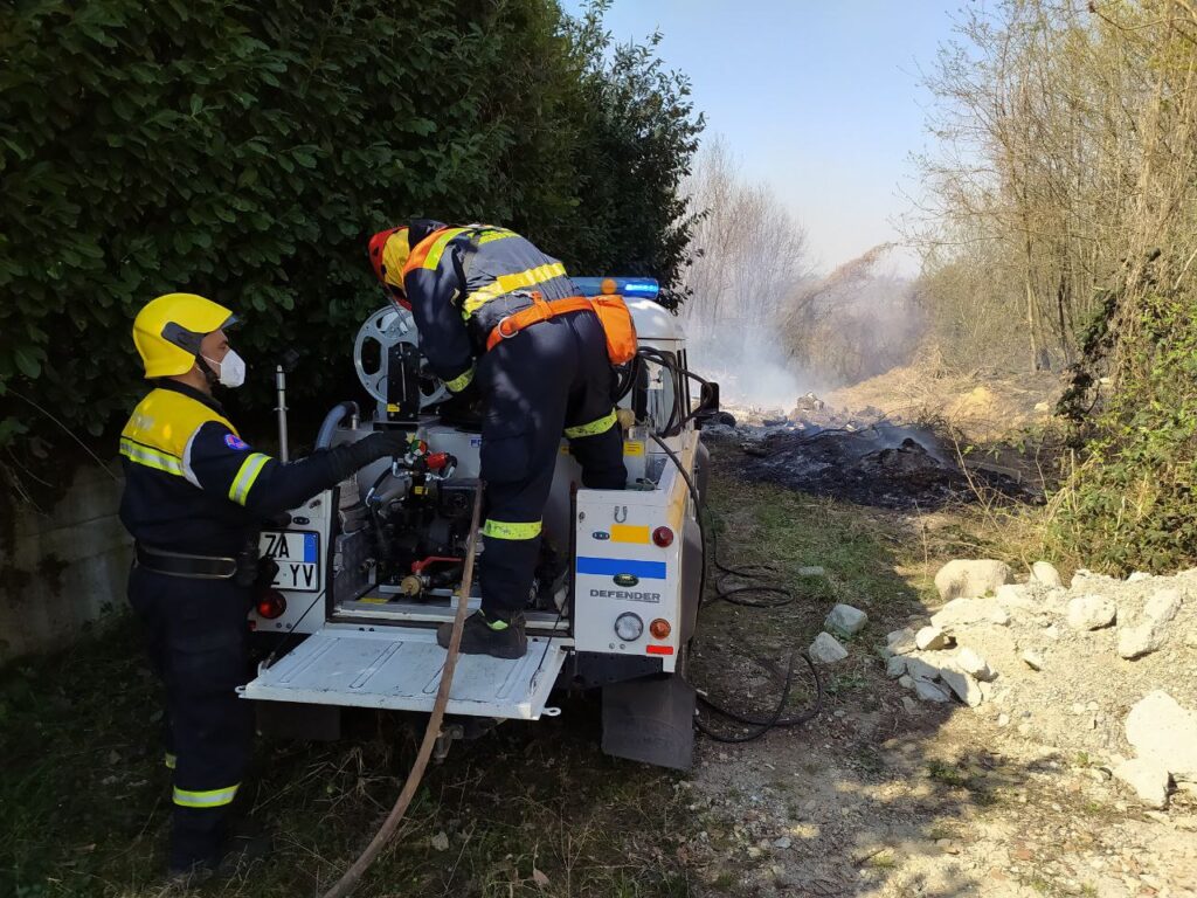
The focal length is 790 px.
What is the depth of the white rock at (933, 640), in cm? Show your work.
Edges: (915, 641), (952, 639)
Physical size ≈ 23.4 cm
Apparent size = sqrt((952 - 915)^2 + (641 - 639)^2) = 37 px
Distance from the camera = focal length * physical size / apparent size = 790 * 23.4 / 37 = 499.6 cm
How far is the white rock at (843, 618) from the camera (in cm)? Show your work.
Edges: (828, 613), (863, 629)
Physical size ≈ 26.9 cm
Apparent size = sqrt((863 - 828)^2 + (629 - 613)^2) = 38 px
Distance from the camera = focal length * physical size / apparent size = 790 * 26.9 / 38 = 559.2 cm
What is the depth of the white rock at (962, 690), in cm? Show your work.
Edges: (944, 668), (977, 707)
Physical size ≈ 29.4 cm
Apparent size = sqrt((977 - 944)^2 + (707 - 668)^2) = 51 px
Distance from the camera = focal length * physical size / apparent size = 790 * 29.4 / 51 = 455.4 cm
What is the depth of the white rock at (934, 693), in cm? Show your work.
Edges: (913, 687), (951, 697)
Physical size ≈ 22.3 cm
Apparent size = sqrt((951 - 913)^2 + (697 - 687)^2) = 39 px
Distance from the camera = focal length * physical size / apparent size = 790 * 22.3 / 39 = 451.7 cm
